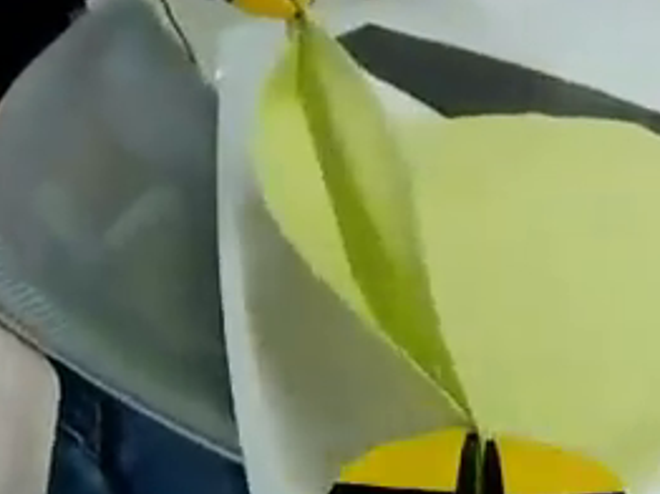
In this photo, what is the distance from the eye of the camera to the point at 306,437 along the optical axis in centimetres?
27.9

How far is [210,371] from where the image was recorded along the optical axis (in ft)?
1.063

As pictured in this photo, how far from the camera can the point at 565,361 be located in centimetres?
27.6

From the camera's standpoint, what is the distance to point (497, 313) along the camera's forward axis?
1.020 ft

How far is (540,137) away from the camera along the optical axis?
429 millimetres

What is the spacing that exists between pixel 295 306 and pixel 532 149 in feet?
0.776

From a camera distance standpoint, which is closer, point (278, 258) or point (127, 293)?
point (127, 293)

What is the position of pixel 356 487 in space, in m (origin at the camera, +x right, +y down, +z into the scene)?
(0.003, 0.043, 0.088)

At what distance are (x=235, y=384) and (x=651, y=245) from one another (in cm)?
28.8

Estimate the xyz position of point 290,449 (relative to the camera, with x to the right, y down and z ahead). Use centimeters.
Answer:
(-2.5, 10.9, 27.5)

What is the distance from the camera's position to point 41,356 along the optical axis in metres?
0.226

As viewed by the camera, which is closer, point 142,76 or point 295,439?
point 295,439

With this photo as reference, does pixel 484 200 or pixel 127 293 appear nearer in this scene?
pixel 127 293

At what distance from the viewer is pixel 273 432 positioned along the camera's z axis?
11.21 inches

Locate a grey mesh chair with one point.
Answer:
(102, 215)

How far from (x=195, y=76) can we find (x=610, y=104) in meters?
0.447

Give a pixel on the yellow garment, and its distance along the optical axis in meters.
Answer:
(593, 265), 0.319 meters

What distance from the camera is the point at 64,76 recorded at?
0.383 metres

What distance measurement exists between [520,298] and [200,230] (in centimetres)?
25.1
